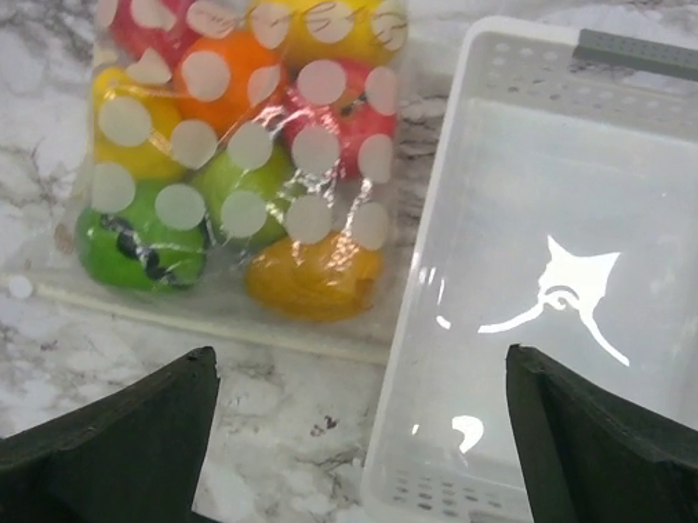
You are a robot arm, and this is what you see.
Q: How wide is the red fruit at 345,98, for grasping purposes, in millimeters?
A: around 67 mm
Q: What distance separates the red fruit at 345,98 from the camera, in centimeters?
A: around 32.9 cm
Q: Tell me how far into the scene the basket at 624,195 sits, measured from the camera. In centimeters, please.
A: around 37.8 cm
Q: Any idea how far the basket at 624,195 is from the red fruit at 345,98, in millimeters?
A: around 204 mm
